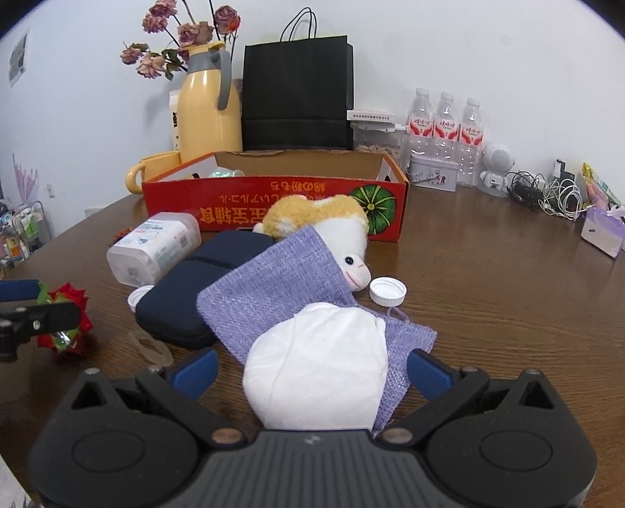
What is the distance between the camera and the surface at (506, 115) (cm)?
=> About 52 cm.
Of the surface at (153, 256) and the surface at (436, 141), which is a longer way from the camera?
=> The surface at (436, 141).
whats closer to the camera the surface at (460, 169) or the surface at (158, 101)
=> The surface at (460, 169).
